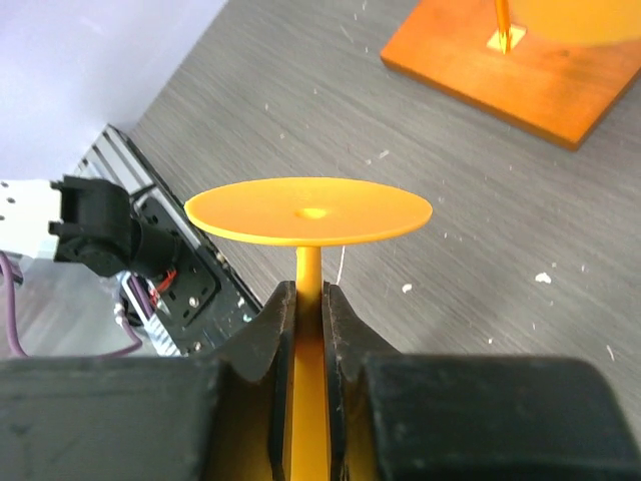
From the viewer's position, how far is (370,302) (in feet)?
1.187

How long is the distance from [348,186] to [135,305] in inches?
17.71

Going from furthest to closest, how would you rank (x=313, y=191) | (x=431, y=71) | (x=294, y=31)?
(x=294, y=31)
(x=431, y=71)
(x=313, y=191)

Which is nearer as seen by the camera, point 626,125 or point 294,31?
point 626,125

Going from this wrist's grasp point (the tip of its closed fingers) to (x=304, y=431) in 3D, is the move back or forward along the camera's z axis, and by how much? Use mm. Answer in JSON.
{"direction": "back", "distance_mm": 32}

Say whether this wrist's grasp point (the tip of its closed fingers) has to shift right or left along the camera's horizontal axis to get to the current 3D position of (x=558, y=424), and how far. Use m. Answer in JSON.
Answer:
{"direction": "right", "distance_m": 0.021}

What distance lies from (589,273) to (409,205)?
240 mm

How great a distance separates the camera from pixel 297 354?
0.391 feet

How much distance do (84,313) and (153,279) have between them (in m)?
0.167

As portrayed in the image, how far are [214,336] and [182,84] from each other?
39.3 cm

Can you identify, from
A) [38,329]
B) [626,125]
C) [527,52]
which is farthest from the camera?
[38,329]

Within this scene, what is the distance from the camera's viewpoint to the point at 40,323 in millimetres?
604

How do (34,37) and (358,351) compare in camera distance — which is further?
(34,37)

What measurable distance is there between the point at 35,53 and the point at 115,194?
0.324 m

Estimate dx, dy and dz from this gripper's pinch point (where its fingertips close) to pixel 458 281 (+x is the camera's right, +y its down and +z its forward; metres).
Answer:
(0.122, 0.012, 0.181)

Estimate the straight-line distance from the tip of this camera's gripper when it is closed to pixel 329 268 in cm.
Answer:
24.2

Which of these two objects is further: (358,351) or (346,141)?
(346,141)

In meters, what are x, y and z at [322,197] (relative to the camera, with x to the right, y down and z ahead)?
(0.002, -0.016, 0.138)

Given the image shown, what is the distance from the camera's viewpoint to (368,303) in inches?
14.28

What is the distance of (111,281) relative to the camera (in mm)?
545

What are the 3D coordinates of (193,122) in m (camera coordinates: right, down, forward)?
(-0.173, -0.174, 0.558)

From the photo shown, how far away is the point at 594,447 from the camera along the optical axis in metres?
0.029

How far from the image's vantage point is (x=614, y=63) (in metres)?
0.298

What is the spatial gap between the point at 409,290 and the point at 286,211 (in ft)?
0.807

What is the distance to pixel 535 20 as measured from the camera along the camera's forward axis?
33.7 centimetres

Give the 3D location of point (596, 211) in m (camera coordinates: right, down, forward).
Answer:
(0.213, -0.025, 0.295)

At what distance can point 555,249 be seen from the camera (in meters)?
0.301
